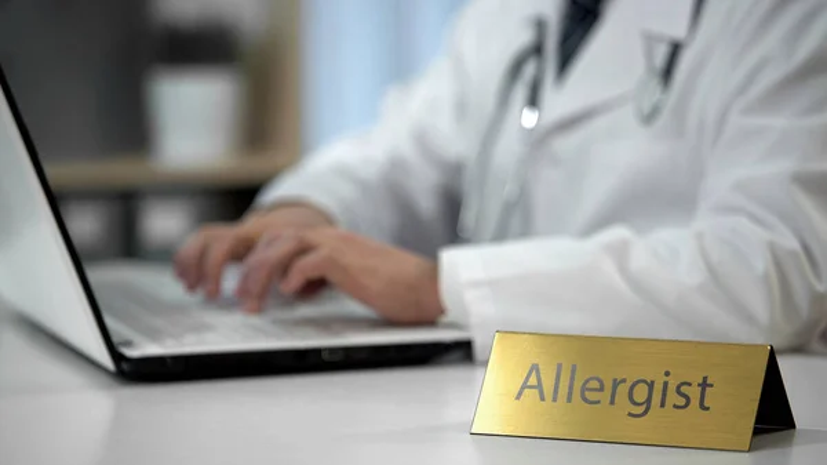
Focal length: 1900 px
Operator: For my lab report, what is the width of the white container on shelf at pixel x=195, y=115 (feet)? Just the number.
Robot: 0.5
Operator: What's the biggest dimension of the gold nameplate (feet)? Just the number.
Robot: 0.6
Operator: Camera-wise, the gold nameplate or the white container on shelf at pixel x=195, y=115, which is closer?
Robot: gold nameplate
